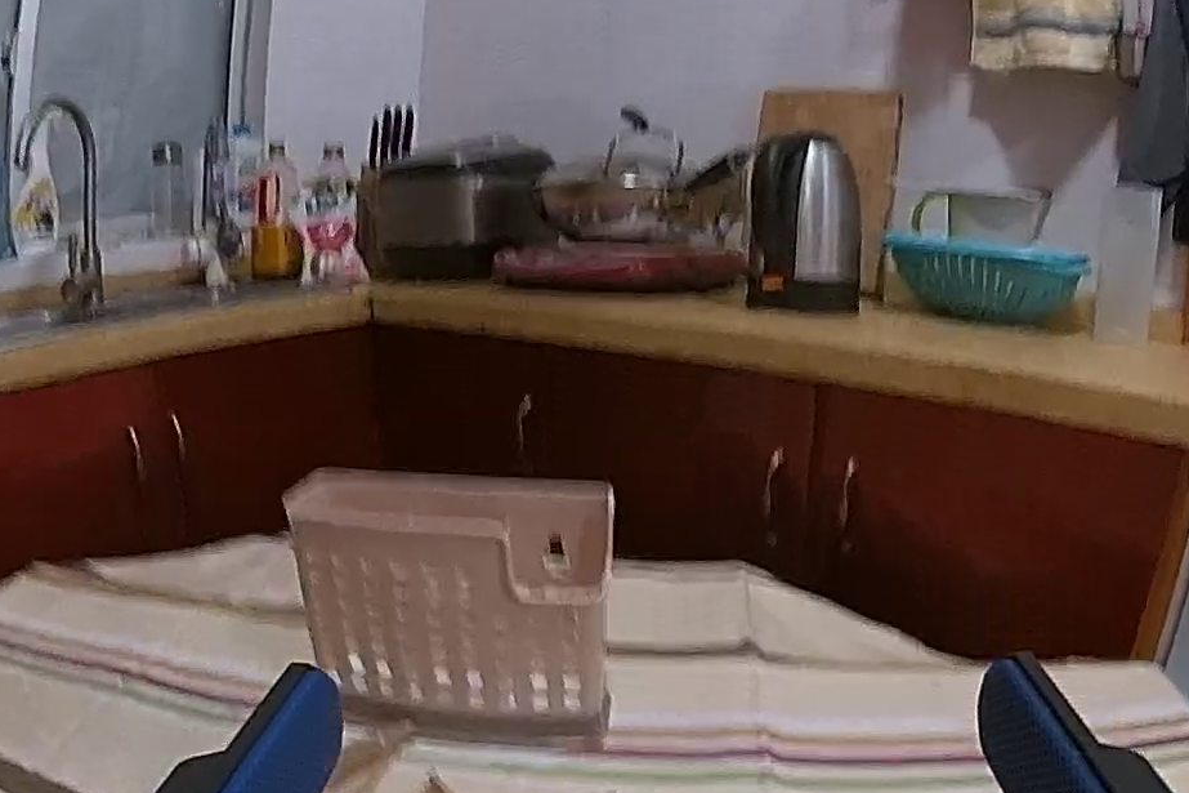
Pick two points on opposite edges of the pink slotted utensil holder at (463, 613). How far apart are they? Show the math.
True size ~ 15.5 cm
Edge pixels: (443, 732), (451, 475)
Size in the image = sqrt((451 - 443)**2 + (732 - 475)**2) = 257 px
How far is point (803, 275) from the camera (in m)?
0.930
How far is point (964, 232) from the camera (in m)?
1.008
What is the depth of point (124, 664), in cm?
46.9
